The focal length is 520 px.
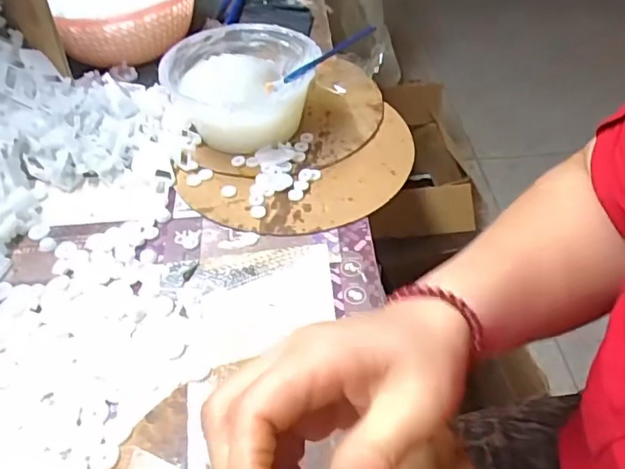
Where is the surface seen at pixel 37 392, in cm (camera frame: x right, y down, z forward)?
(-18.3, 10.6, 34.9)

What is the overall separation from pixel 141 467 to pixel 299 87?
31.9cm

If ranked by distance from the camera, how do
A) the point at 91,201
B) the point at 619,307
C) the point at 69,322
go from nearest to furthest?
1. the point at 619,307
2. the point at 69,322
3. the point at 91,201

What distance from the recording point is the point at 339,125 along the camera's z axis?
0.53m

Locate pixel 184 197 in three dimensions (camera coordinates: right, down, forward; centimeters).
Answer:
(-11.7, -3.4, 47.7)

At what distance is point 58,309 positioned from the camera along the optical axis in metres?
0.39

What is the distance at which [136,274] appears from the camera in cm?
41.5

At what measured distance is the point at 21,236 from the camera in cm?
45.1

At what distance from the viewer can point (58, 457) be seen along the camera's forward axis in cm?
31.9

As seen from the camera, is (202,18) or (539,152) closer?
(202,18)

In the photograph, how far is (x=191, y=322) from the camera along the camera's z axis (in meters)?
0.39

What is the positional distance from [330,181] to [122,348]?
227 mm

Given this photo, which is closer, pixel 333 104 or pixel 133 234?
pixel 133 234

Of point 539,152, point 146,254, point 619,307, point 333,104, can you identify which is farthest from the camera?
point 539,152

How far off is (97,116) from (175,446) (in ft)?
1.10

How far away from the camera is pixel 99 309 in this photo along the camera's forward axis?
1.286 feet

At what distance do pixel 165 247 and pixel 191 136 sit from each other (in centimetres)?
13.8

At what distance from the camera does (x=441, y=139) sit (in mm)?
1437

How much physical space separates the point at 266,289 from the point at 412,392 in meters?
0.22

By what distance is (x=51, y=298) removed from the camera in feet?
1.31

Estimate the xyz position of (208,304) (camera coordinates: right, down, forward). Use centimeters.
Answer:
(-7.9, 5.3, 39.9)

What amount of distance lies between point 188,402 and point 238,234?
0.495 feet

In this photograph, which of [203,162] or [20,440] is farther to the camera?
[203,162]
